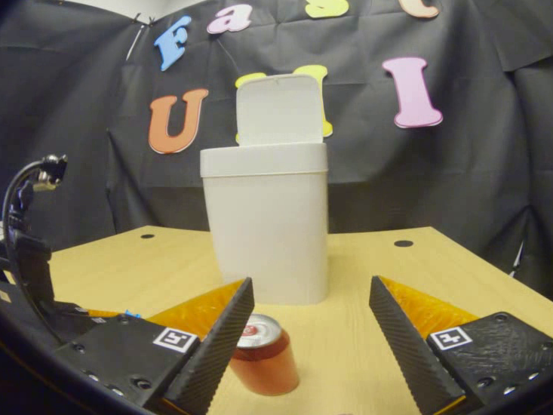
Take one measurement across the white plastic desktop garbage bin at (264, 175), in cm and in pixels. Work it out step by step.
True size ≈ 19.0 cm
Edges: (204, 190), (327, 189)
Size in pixels = √((327 − 204)² + (190 − 189)²) = 123 px
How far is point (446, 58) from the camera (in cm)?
67.6
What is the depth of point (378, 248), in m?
0.62
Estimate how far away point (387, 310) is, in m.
0.10
